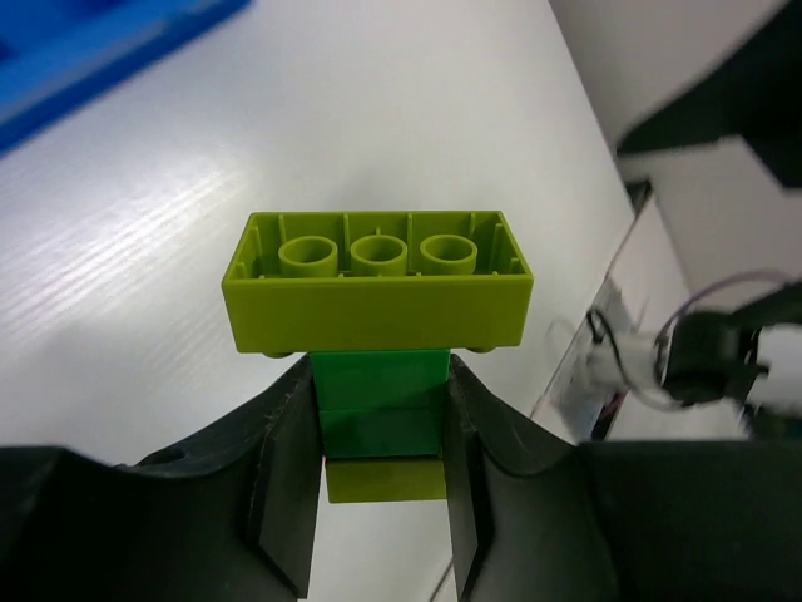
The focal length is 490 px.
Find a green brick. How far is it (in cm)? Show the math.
Location: (360, 379)
Edges: (314, 382), (446, 378)
Apparent span = √((446 − 314)² + (382 − 378)²) = 132 px
True span ≈ 3.2 cm
Depth = focal length × true span ÷ apparent span = 490 × 3.2 ÷ 132 = 11.9 cm
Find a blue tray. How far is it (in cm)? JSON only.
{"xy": [65, 49], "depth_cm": 18.0}
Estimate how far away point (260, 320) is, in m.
0.104
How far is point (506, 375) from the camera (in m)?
0.473
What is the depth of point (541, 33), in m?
0.565
